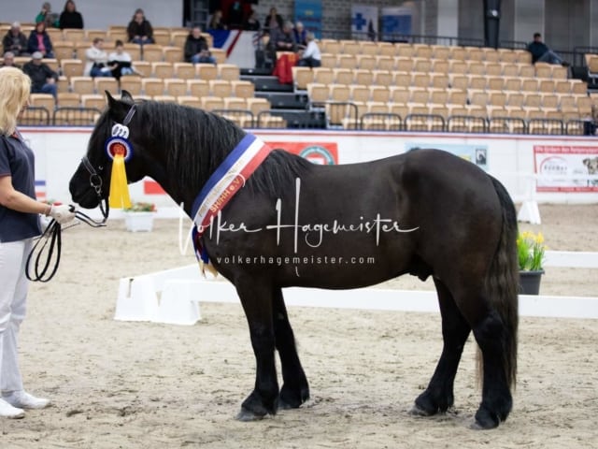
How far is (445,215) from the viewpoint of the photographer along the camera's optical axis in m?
4.90

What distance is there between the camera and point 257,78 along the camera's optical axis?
22234mm

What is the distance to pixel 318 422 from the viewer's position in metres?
5.07

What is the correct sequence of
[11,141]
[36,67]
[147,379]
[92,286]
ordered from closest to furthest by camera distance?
1. [11,141]
2. [147,379]
3. [92,286]
4. [36,67]

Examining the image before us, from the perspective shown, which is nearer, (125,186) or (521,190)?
(125,186)

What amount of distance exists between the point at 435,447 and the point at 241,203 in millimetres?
1764

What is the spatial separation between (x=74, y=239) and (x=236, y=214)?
938 cm

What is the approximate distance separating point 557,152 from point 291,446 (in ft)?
53.2

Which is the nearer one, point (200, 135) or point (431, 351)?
point (200, 135)

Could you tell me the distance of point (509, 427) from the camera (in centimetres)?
491

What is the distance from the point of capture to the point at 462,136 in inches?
740

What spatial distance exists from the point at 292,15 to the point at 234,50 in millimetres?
5380

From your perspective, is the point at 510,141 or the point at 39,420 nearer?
the point at 39,420

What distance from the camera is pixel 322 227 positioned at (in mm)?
5047

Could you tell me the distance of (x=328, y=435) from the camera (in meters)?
4.77

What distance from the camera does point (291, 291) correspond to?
7.46m

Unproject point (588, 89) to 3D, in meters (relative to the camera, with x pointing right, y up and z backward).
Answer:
(8.77, 4.09, -26.19)

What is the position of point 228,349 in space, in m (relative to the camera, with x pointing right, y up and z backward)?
(-0.57, -1.01, -7.00)

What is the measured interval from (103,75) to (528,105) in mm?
11227

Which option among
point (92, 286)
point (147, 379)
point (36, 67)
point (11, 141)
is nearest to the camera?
point (11, 141)

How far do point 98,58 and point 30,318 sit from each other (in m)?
12.0

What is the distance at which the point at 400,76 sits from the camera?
22.5 meters

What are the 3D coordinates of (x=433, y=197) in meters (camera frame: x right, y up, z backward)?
(0.77, 0.15, -4.94)
